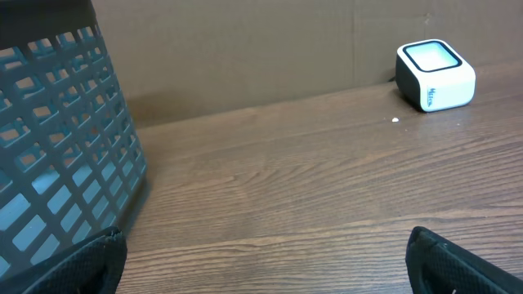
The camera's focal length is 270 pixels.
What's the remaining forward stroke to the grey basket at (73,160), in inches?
5.8
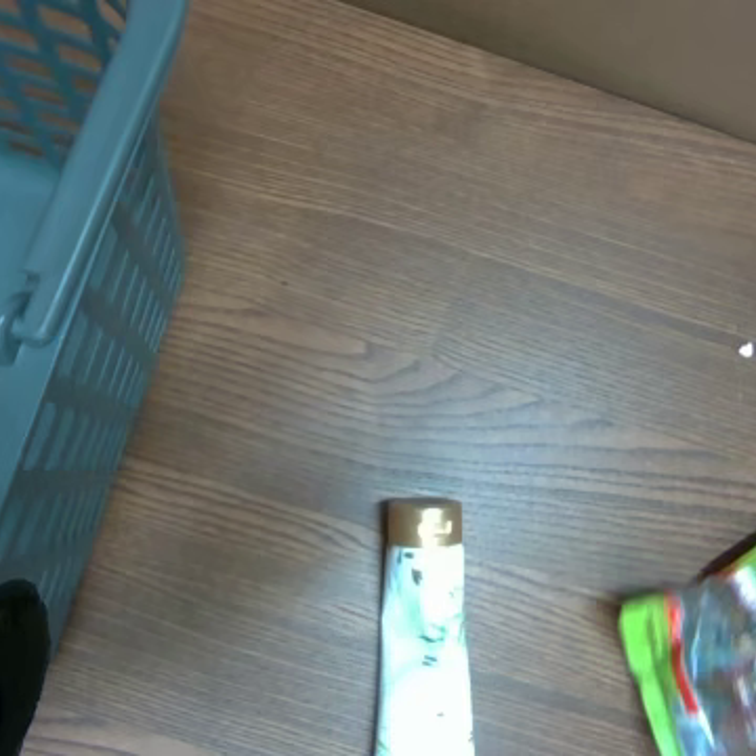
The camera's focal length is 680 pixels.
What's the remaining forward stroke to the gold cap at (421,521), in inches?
10.9
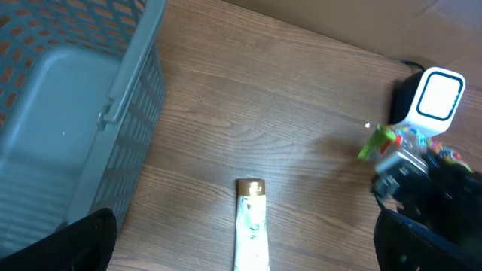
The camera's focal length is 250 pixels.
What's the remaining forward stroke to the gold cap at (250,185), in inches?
10.9
